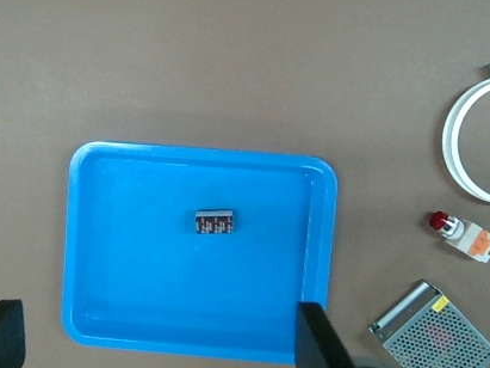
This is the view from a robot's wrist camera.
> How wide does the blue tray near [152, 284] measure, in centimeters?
~33.4 cm
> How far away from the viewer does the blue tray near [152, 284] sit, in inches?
~24.0 in
